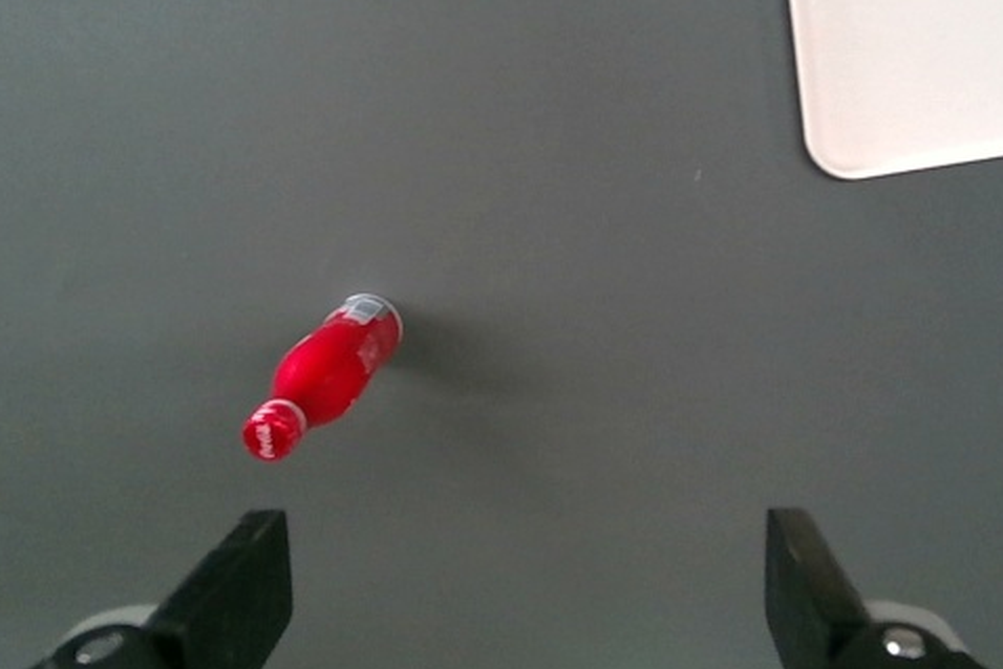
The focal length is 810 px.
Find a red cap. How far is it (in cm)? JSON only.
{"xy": [278, 424], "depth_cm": 42.1}
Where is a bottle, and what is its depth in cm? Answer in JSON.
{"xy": [324, 372], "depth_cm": 47.5}
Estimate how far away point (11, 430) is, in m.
0.638
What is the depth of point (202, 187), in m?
0.588
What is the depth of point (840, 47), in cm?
54.8
